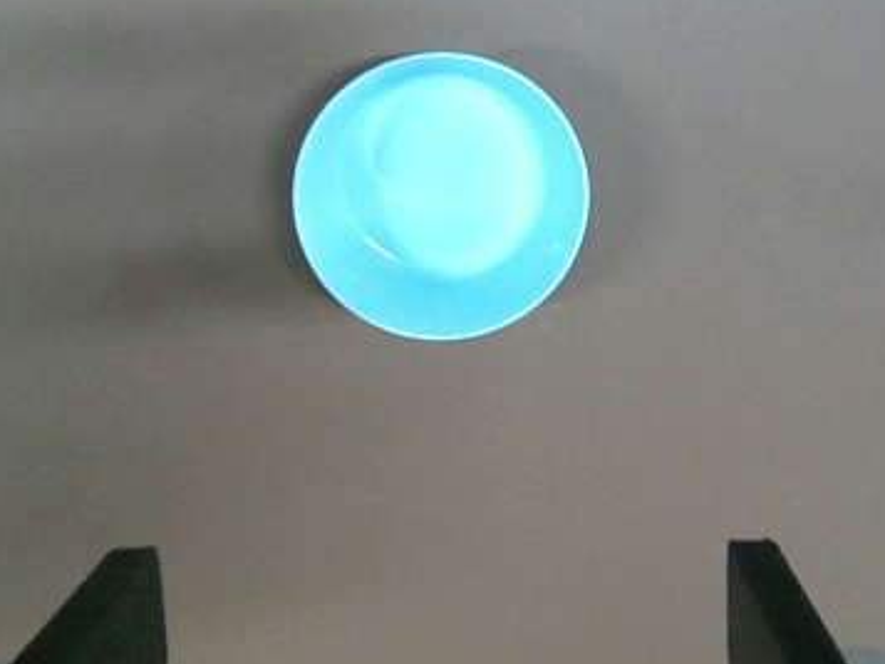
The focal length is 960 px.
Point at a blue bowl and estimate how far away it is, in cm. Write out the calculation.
Pixel: (440, 172)
Endpoints: (293, 195), (588, 195)
Size in the image = 588 − 293 = 295 px
Real size ≈ 12.4 cm
Depth = focal length × real size ÷ size in the image = 960 × 12.4 ÷ 295 = 40.4 cm
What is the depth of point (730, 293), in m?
0.456
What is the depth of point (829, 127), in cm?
43.9
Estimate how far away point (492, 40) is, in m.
0.417
